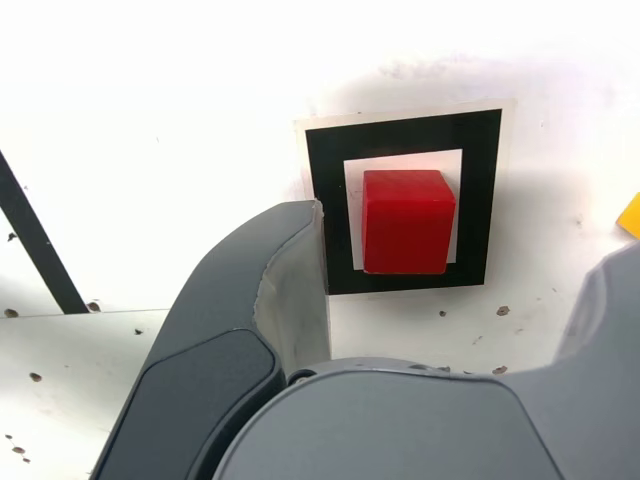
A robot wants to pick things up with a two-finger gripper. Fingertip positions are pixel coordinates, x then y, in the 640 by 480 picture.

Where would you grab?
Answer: [[341, 210], [458, 211]]

